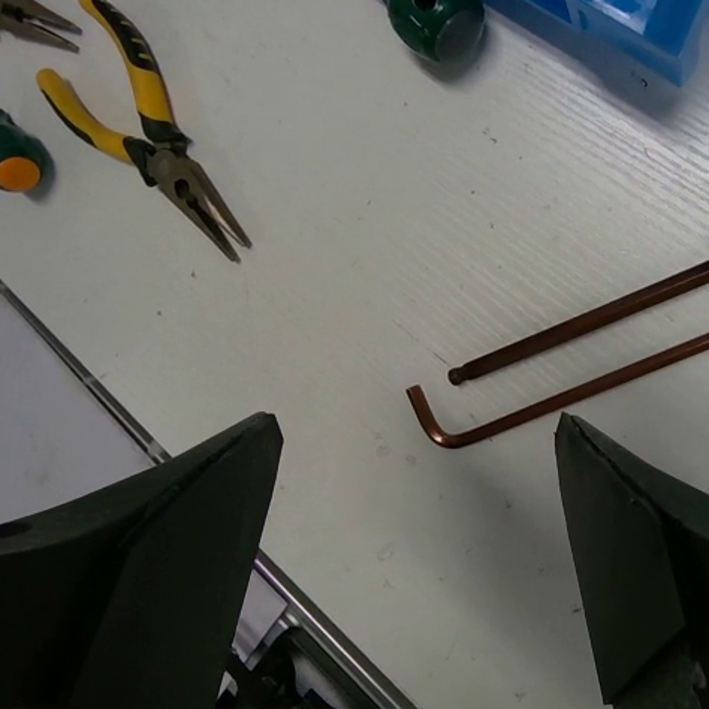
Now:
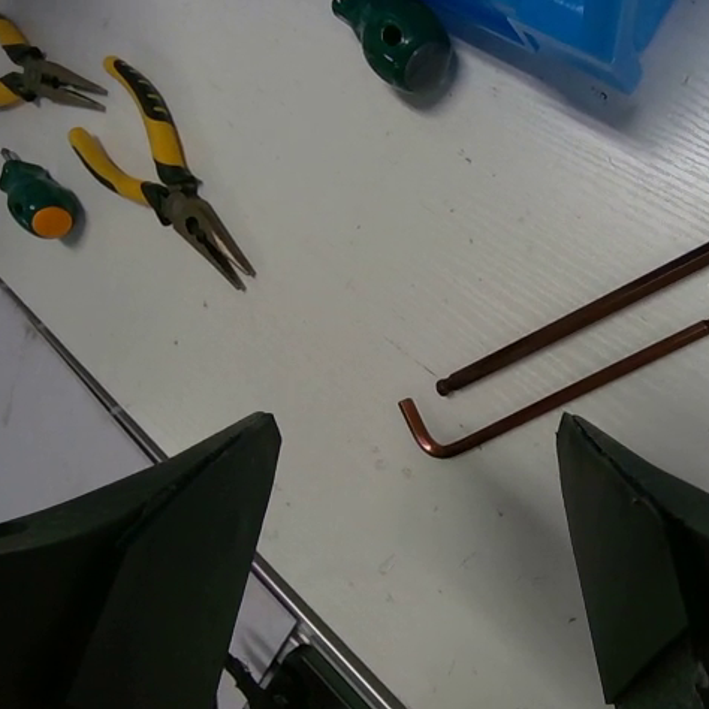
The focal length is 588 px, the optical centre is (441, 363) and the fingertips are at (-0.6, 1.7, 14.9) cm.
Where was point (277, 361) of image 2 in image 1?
[273, 338]
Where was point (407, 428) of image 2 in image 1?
[414, 416]
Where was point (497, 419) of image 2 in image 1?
[510, 412]
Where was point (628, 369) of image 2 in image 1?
[651, 368]
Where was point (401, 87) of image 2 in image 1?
[428, 56]
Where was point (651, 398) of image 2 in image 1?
[672, 398]
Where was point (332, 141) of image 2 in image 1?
[343, 107]
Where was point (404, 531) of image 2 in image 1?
[406, 519]
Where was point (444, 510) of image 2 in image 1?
[449, 499]
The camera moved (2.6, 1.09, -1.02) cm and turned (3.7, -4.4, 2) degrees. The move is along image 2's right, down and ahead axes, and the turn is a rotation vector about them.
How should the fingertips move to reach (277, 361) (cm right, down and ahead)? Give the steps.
Same point in image 1: (273, 338)
Lens distortion: small
Corrected for the turn = (273, 338) rotated by (-3.7, 4.4, -2) degrees = (321, 381)
Disparity in x = 321 - 277 = 44 px
Pixels from centre = 321 - 441 = -120 px
Depth = (focal length * move right - pixels from centre * move ahead) / disparity = (588 * 2.6 - (-120) * (-1.02)) / 44 = (1528.8 - 122.4) / 44 = 1406.4 / 44 = 32.0 cm
Right of the camera = (x - centre x) * depth / focal length = (277 - 441) * 32.0 / 588 = -8.9 cm
Down from the camera = (y - centre y) * depth / focal length = (361 - 363) * 32.0 / 588 = -0.1 cm
From the fingertips = (right, down, depth) - fingertips = (-8.9, -0.1, 32.0) - (-0.6, 1.7, 14.9) = (-8.3, -1.8, 17.1) cm
Between the fingers? no
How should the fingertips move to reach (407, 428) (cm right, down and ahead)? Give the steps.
Same point in image 1: (414, 416)
Lens distortion: small
Corrected for the turn = (414, 416) rotated by (-3.7, 4.4, -2) degrees = (462, 455)
Disparity in x = 462 - 407 = 55 px
Pixels from centre = 462 - 441 = 21 px
Depth = (focal length * move right - pixels from centre * move ahead) / disparity = (588 * 2.6 - 21 * (-1.02)) / 55 = (1528.8 - (-21.42)) / 55 = 1550.22 / 55 = 28.2 cm
Right of the camera = (x - centre x) * depth / focal length = (407 - 441) * 28.2 / 588 = -1.6 cm
Down from the camera = (y - centre y) * depth / focal length = (428 - 363) * 28.2 / 588 = 3.1 cm
From the fingertips = (right, down, depth) - fingertips = (-1.6, 3.1, 28.2) - (-0.6, 1.7, 14.9) = (-1.0, 1.4, 13.3) cm
Between the fingers? no
